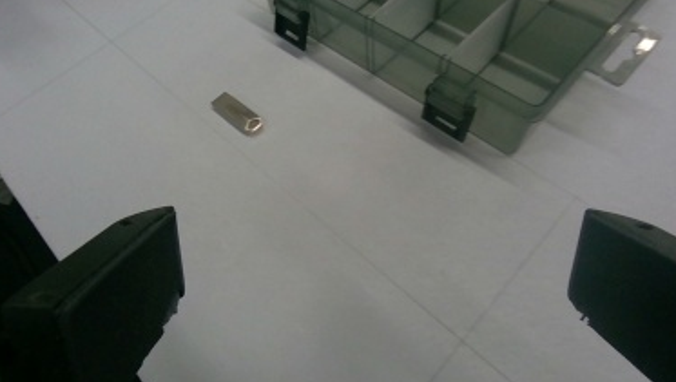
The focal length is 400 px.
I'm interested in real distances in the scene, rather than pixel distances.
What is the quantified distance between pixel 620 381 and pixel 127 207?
0.812 ft

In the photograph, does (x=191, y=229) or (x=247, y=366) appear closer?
(x=247, y=366)

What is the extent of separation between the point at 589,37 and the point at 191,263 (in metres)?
0.23

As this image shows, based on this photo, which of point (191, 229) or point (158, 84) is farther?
point (158, 84)

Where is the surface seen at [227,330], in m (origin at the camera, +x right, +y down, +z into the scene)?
(-0.051, 0.065, 0.180)

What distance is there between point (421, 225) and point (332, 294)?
0.06 metres

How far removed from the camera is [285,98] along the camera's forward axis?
243 mm

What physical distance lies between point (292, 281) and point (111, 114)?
6.55 inches

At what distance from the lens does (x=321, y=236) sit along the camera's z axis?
0.20m

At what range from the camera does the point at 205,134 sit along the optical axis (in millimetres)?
236

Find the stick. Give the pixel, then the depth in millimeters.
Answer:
(238, 111), 239 millimeters

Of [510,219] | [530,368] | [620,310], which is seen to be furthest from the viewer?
[510,219]

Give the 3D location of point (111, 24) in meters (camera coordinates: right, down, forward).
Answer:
(-0.169, -0.124, 0.295)

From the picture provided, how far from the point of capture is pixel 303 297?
184 mm

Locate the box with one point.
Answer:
(463,38)

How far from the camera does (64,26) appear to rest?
0.30 metres

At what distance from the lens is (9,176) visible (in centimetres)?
23.6

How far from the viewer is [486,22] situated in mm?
197

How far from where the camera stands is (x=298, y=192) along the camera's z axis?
21.1 centimetres
